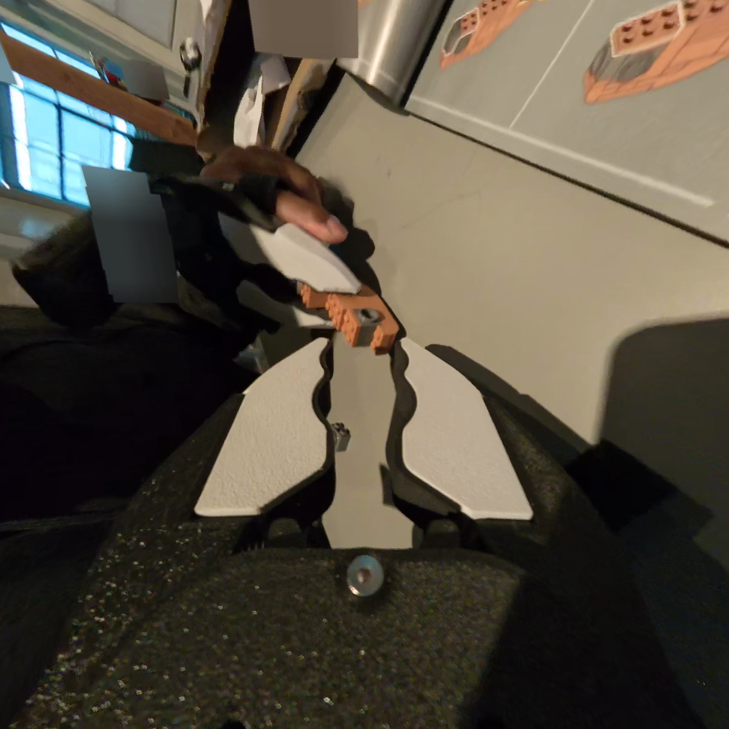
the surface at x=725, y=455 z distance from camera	0.08 m
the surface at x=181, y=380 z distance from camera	0.31 m
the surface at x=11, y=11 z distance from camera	3.40 m
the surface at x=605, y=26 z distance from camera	0.11 m
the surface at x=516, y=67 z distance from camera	0.13 m
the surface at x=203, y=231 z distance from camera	0.19 m
